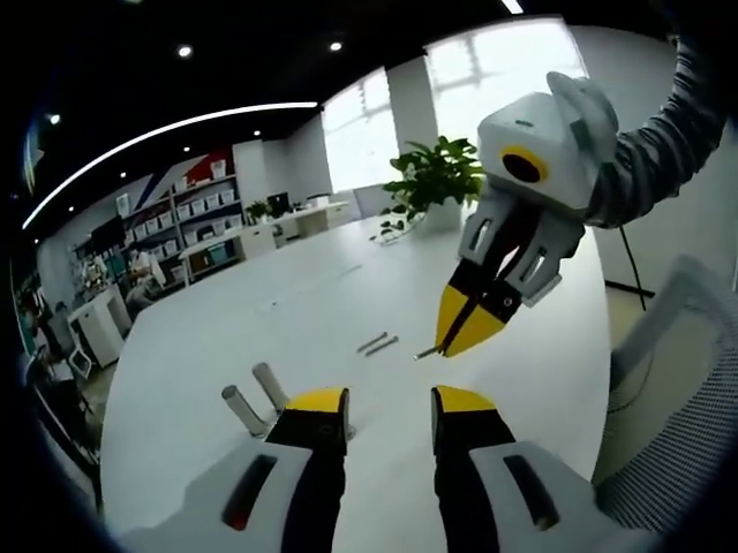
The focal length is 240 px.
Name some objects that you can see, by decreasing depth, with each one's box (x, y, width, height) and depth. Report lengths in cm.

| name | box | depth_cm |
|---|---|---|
| white storage box | [227, 214, 16, 14] | 394.8 |
| white storage box | [210, 160, 16, 19] | 368.1 |
| white storage box | [176, 204, 15, 17] | 337.5 |
| green potted plant | [246, 200, 25, 22] | 289.0 |
| green potted plant | [379, 136, 104, 101] | 78.9 |
| metal cylinder | [253, 363, 36, 52] | 20.7 |
| metal cylinder | [221, 385, 47, 53] | 17.7 |

